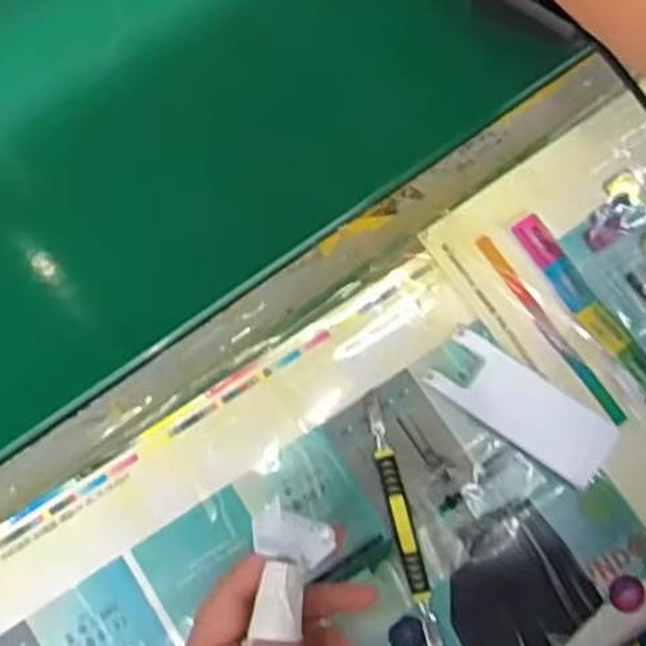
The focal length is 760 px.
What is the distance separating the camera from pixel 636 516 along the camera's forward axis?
0.403 metres

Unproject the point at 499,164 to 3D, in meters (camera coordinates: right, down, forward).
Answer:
(0.105, -0.095, 0.454)

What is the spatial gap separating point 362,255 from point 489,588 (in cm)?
19.5

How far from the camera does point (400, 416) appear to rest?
0.423m

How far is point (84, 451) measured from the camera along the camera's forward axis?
0.426m

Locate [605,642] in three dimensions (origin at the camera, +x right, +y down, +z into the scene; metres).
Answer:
(0.148, 0.167, 0.395)

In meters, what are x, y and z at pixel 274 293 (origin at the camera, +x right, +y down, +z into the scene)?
(-0.028, -0.017, 0.446)

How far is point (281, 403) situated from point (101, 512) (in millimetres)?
113

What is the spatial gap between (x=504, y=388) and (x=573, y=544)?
0.295ft

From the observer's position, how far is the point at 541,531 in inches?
15.93

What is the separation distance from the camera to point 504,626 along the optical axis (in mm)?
398

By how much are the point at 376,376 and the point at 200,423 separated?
101 mm

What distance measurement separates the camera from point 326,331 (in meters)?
0.432

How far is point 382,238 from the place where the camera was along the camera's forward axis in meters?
0.444

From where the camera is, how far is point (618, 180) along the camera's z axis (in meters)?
0.446

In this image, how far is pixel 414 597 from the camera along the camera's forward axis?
0.398 m

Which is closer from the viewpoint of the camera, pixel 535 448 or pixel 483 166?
pixel 535 448

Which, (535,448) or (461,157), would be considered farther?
(461,157)

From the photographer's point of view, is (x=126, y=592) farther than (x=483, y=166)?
No

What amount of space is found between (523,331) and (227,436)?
176mm

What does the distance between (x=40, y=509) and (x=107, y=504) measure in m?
0.036
